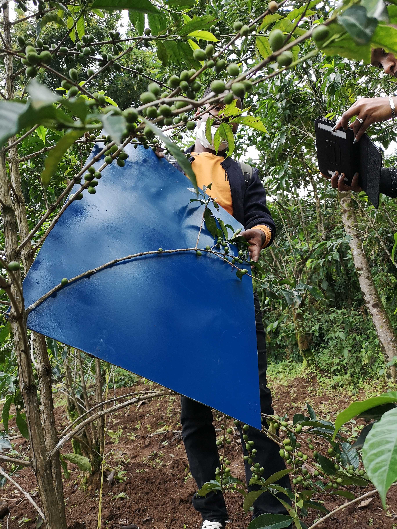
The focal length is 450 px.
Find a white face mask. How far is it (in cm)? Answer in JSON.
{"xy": [203, 134], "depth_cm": 204.5}
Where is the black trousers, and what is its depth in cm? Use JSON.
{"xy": [209, 449], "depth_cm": 169.1}
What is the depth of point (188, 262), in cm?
124.7
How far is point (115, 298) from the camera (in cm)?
107.4
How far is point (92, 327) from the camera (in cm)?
102.8
